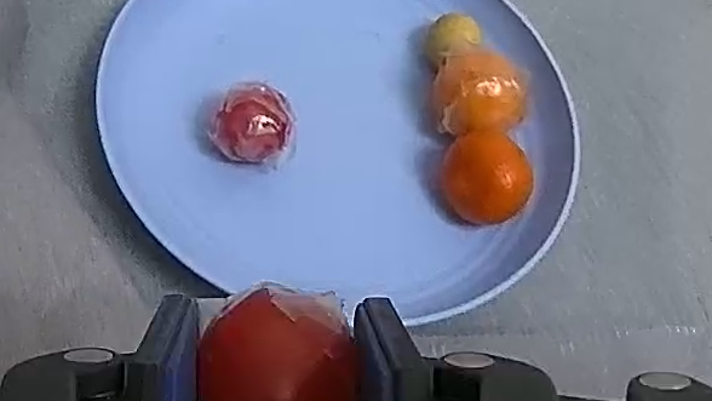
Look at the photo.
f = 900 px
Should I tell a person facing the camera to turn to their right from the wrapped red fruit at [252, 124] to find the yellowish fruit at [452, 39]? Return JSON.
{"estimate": "no"}
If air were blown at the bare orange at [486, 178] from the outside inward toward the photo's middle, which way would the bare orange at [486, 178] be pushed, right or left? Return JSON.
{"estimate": "left"}
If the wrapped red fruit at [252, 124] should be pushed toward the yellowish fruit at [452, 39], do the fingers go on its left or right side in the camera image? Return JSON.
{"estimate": "left"}
